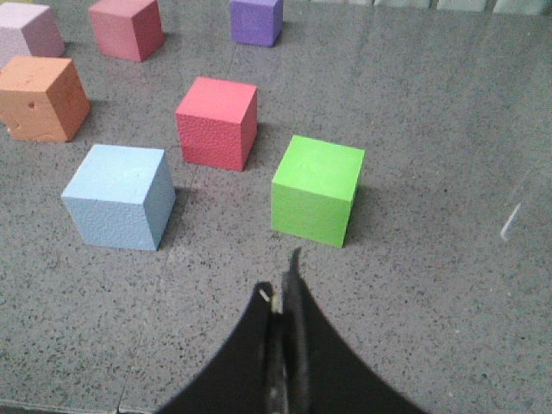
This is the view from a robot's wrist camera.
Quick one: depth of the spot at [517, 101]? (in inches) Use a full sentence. The spot at [517, 101] lies at roughly 19.8 in from the camera.
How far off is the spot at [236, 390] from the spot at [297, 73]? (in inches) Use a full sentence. Between the spot at [297, 73] and the spot at [236, 390], the distance is 19.8 in.
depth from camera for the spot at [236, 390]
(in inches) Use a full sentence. From where the picture was taken, the spot at [236, 390] is about 2.6 in away.
